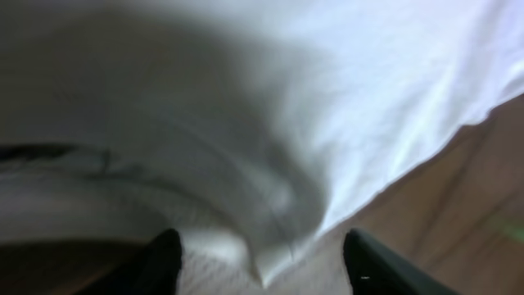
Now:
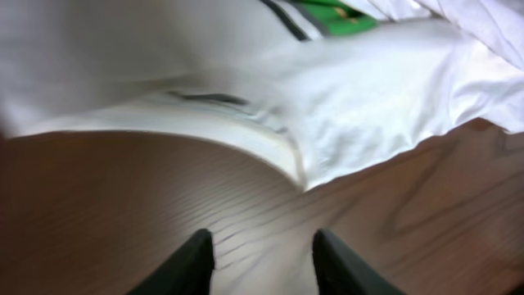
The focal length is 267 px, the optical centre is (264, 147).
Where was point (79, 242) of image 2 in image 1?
out of view
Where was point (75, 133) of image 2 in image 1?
out of view
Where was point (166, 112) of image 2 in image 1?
out of view
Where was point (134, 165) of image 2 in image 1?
out of view
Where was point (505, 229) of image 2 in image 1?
out of view
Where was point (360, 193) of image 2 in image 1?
hidden
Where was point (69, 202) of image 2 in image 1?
out of view
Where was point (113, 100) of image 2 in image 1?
out of view
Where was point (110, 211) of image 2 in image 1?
out of view
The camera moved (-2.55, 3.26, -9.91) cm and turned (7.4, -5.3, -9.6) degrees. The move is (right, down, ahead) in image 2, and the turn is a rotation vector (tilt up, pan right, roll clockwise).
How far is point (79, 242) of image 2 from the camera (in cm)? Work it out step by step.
In image 1: out of view, so can't triangulate
Depth ~ 17.3 cm
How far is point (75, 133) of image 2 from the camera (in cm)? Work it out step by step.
In image 1: out of view, so can't triangulate
Depth ~ 16.4 cm
